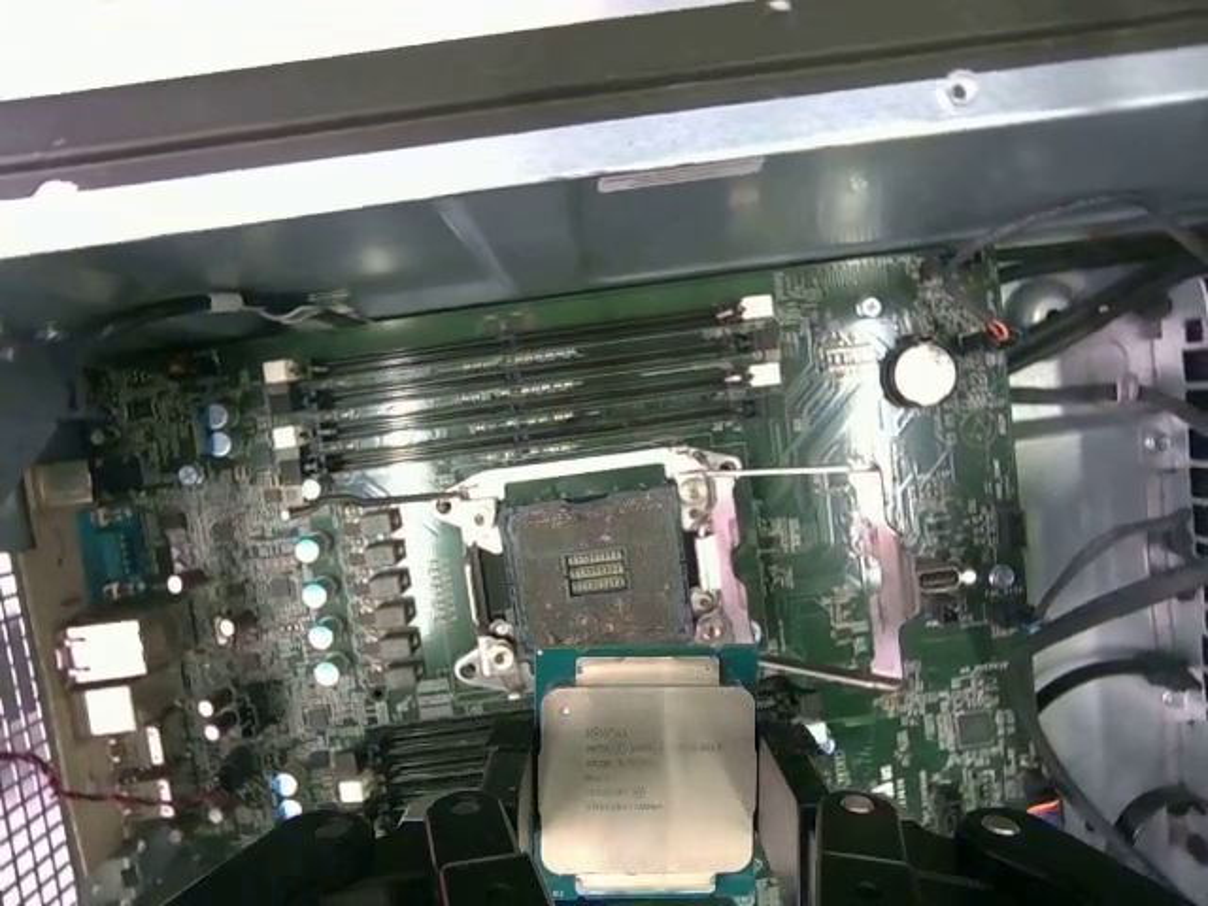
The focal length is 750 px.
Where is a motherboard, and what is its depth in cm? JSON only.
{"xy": [850, 625], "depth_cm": 25.3}
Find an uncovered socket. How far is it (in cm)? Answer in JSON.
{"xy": [595, 569], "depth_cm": 24.8}
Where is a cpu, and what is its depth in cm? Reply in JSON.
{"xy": [646, 782], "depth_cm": 14.3}
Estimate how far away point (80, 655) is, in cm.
22.2
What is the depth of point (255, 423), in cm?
24.7
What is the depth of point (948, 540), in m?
0.251
